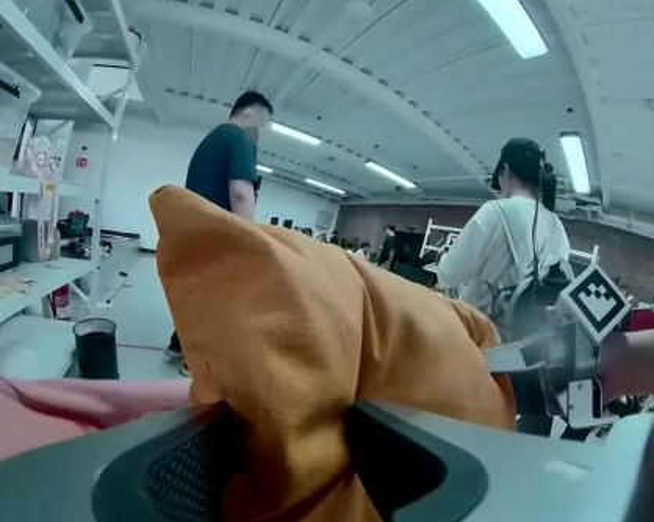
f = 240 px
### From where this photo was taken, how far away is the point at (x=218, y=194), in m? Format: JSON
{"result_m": 1.049}

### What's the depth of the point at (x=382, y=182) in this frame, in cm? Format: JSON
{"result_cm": 585.1}

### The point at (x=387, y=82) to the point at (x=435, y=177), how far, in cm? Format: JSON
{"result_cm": 275.3}

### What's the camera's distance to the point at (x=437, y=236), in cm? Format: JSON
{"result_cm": 508.7}

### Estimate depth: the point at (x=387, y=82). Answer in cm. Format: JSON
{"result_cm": 244.7}

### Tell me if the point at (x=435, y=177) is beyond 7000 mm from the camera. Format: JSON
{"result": false}

